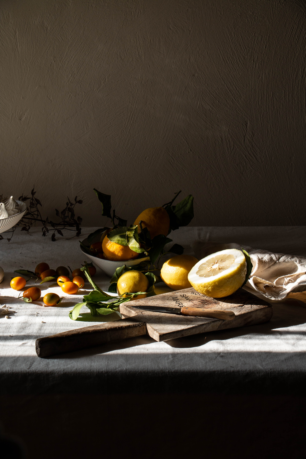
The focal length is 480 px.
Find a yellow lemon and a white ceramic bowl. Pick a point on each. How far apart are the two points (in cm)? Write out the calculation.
Yellow lemon: pixel (219, 273), depth: about 81.0 cm
White ceramic bowl: pixel (110, 264), depth: about 96.3 cm
Gap in the image plane: about 19.9 cm
Depth gap = 96.3 - 81.0 = 15.3 cm
Straight-line distance = sqrt(gap in the image plane^2 + depth gap^2) = sqrt(19.9^2 + 15.3^2) = 25.1 cm
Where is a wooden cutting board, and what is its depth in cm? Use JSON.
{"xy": [160, 321], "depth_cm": 77.3}
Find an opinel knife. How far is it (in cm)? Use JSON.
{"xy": [190, 311], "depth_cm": 76.9}
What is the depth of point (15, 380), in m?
0.699
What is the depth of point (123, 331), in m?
0.757
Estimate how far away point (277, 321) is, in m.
0.824
